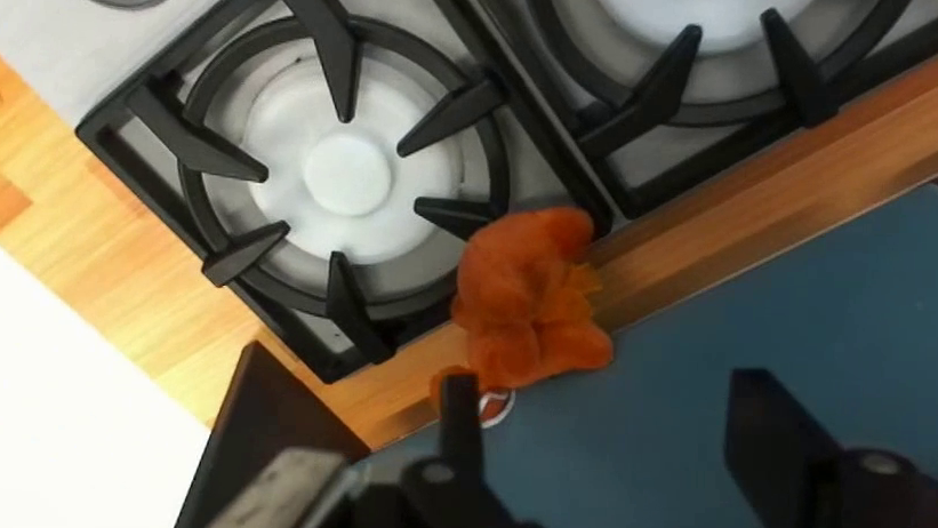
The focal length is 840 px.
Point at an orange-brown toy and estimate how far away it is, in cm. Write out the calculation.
Position in the image: (527, 280)
Endpoints: (512, 215), (540, 379)
Span in the image = √((540 − 512)² + (379 − 215)²) = 166 px
Physical span ≈ 5.4 cm
Depth = focal length × physical span / span in the image = 840 × 5.4 / 166 = 27.3 cm
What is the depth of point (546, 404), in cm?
28.3
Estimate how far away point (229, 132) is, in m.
0.29
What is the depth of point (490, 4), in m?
0.25
